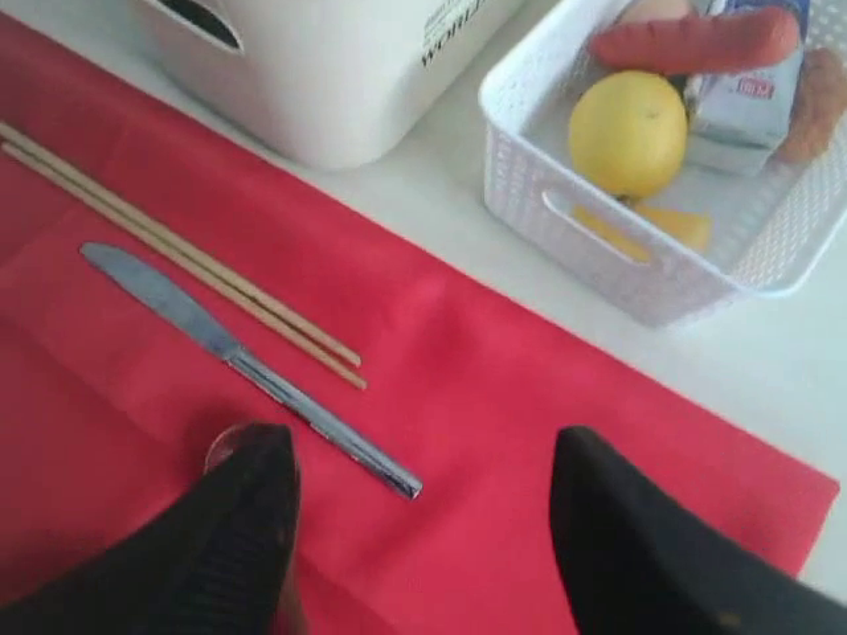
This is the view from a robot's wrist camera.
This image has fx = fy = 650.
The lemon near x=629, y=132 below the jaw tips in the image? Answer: No.
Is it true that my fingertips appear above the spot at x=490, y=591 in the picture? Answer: Yes.
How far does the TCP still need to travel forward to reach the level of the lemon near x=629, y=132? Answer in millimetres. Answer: 209 millimeters from the fingertips.
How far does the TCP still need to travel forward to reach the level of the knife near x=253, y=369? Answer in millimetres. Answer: 180 millimeters from the fingertips.
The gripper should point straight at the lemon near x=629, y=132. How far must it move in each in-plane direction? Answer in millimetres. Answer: 97 millimeters to the right and 37 millimeters up, roughly.
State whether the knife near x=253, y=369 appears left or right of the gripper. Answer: Pretty sure it's left.
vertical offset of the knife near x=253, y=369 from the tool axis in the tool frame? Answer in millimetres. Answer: The up/down offset of the knife near x=253, y=369 from the tool axis, in the tool frame, is 70 millimeters down.
